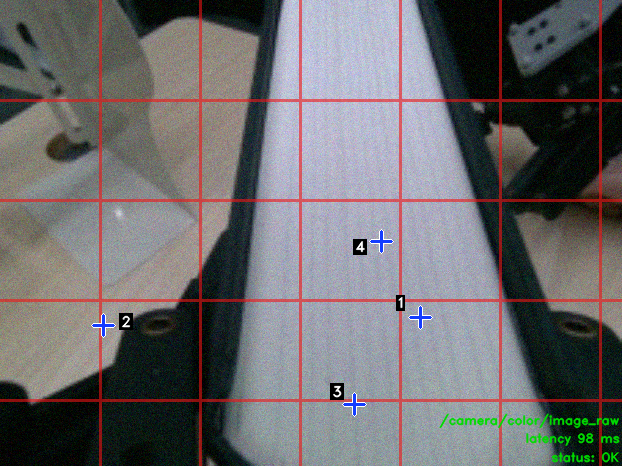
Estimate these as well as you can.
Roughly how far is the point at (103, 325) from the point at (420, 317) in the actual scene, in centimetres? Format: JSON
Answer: {"estimate_cm": 25.9}
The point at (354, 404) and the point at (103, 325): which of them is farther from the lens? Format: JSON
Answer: {"estimate": "point at (103, 325)"}
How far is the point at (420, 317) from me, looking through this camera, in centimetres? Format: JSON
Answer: {"estimate_cm": 7.3}
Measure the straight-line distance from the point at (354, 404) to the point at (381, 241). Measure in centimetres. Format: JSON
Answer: {"estimate_cm": 3.1}
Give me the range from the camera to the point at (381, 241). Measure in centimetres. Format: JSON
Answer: {"estimate_cm": 8.3}
